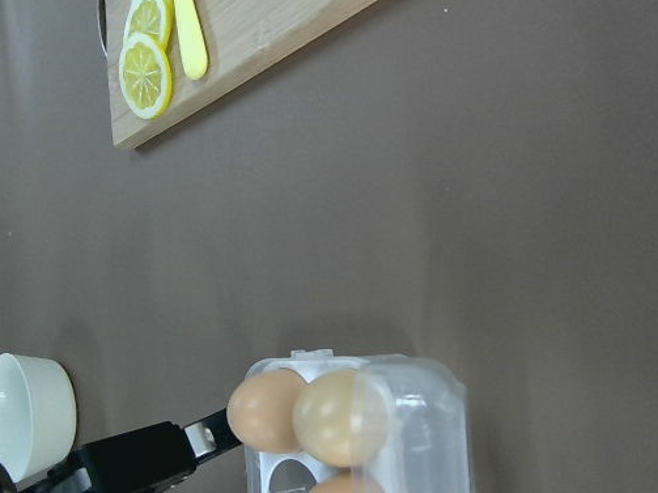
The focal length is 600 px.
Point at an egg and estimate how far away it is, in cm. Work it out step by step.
Position in the image: (259, 411)
Edge pixels: (261, 450), (268, 372)
Size in the image = √((268 - 261)² + (450 - 372)²) = 78 px
Physical size ≈ 3.6 cm
Depth = focal length · physical size / size in the image = 600 · 3.6 / 78 = 27.7 cm
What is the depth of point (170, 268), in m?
0.45
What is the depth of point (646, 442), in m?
0.22
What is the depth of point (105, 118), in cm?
52.6
